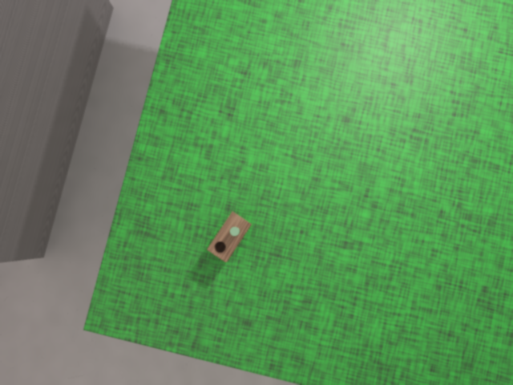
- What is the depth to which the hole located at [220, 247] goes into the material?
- 0.029 meters
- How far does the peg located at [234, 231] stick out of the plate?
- 0.026 meters
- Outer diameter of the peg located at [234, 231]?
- 0.012 meters
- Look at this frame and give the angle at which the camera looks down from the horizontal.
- 85°
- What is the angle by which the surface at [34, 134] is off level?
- 90°
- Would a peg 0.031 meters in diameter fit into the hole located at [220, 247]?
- no
